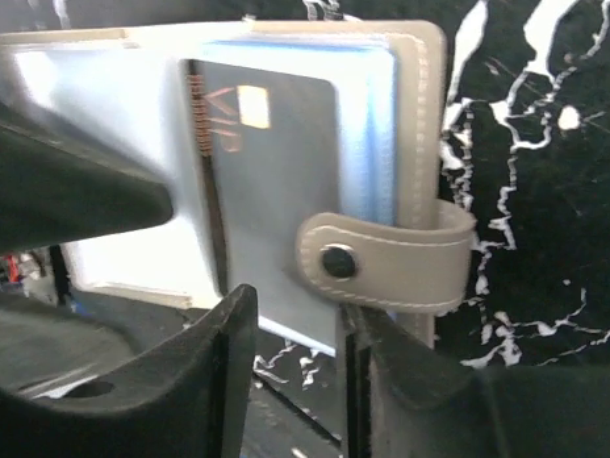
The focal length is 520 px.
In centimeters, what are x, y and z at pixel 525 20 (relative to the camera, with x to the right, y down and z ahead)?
(4.3, -4.1, 10.0)

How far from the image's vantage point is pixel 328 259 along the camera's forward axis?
4.73 inches

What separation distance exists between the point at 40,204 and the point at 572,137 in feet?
0.51

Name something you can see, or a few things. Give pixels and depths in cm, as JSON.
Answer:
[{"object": "open card holder", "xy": [366, 130], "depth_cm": 12.1}]

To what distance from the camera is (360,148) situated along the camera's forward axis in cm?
12.4

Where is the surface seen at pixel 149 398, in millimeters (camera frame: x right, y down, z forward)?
(-19, 21, 65)

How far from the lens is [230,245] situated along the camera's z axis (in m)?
0.17

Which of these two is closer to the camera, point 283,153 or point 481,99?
point 481,99

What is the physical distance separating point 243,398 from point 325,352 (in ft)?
0.20

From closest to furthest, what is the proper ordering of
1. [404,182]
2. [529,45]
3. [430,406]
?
1. [430,406]
2. [529,45]
3. [404,182]

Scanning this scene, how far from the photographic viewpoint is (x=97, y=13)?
19.2cm

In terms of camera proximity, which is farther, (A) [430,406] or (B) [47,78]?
(B) [47,78]

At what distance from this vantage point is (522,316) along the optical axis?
0.12 metres

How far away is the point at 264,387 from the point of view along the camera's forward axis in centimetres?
22.6

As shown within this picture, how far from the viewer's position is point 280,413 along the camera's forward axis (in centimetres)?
22.6

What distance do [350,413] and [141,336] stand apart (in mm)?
222

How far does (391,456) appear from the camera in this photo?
5.4cm
